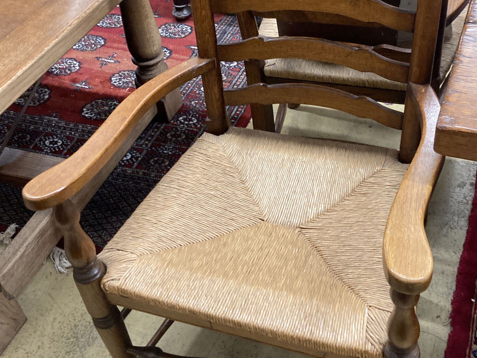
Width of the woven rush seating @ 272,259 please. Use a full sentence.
Width-wise, the woven rush seating @ 272,259 comes in at 47 cm.

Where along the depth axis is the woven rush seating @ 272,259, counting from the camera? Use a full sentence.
The woven rush seating @ 272,259 appears at a camera distance of 136 cm.

